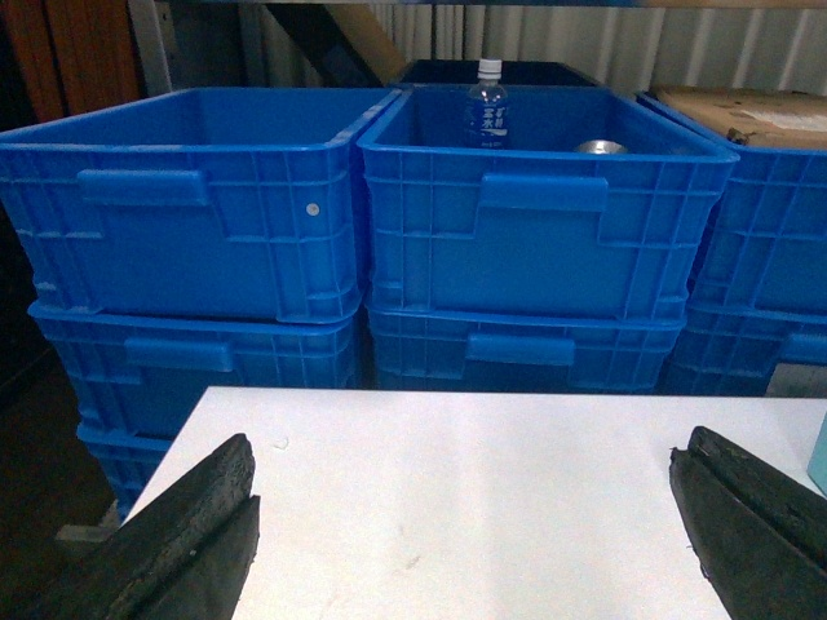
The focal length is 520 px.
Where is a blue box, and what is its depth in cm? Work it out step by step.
Position in the image: (535, 229)
Edges: (370, 195), (711, 207)
Size in pixels = √((711 - 370)² + (207 - 195)²) = 341 px
Real size ≈ 29.3 cm
Distance = focal length · real size / size in pixels = 520 · 29.3 / 341 = 44.7 cm
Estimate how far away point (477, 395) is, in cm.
48.3
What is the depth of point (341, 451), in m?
0.42
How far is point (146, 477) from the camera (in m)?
0.60
